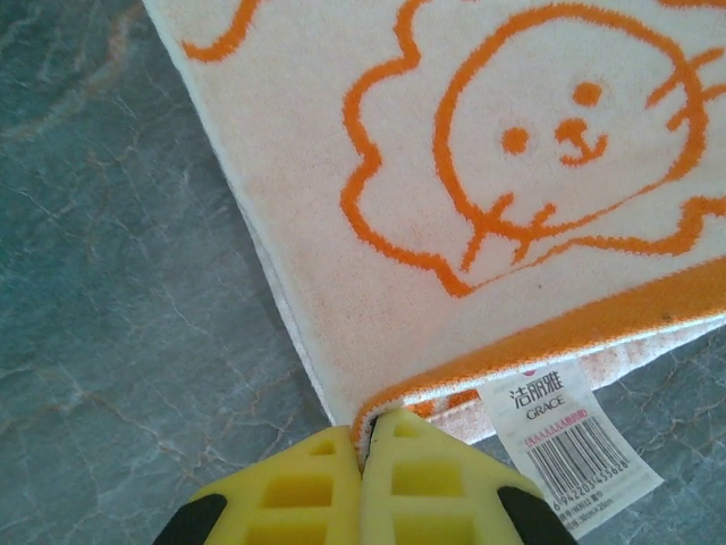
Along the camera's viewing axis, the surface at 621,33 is 17.4 cm out.
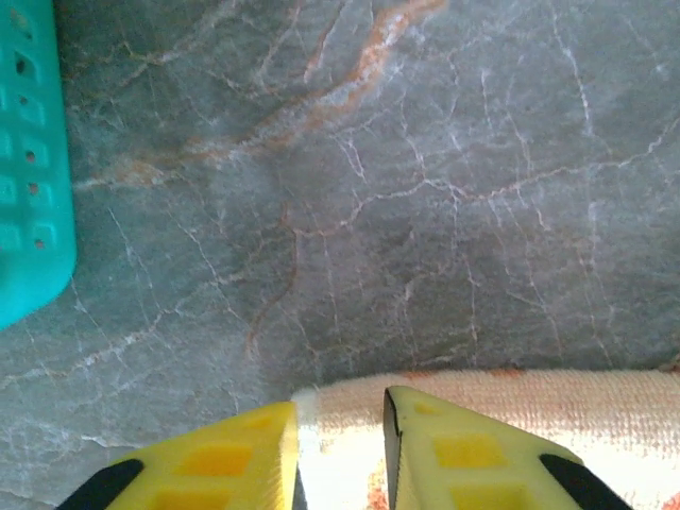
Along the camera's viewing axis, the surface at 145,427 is 12.7 cm out.
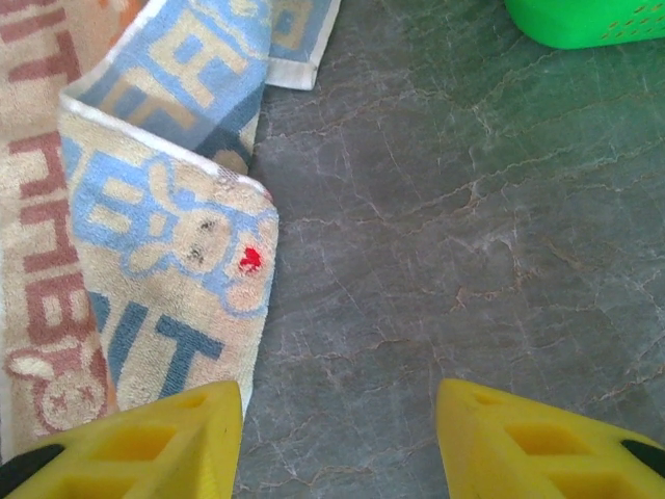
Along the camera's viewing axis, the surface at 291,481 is 19.6 cm out.
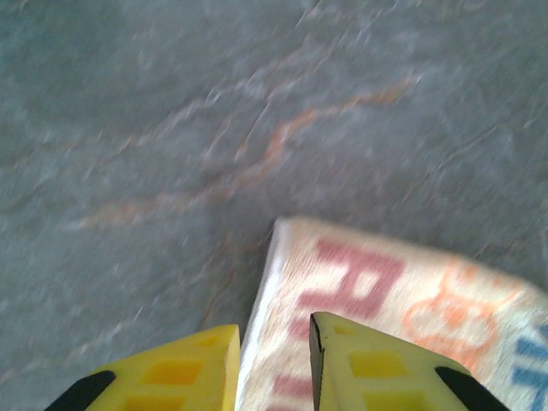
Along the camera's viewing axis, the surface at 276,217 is 15.8 cm out.
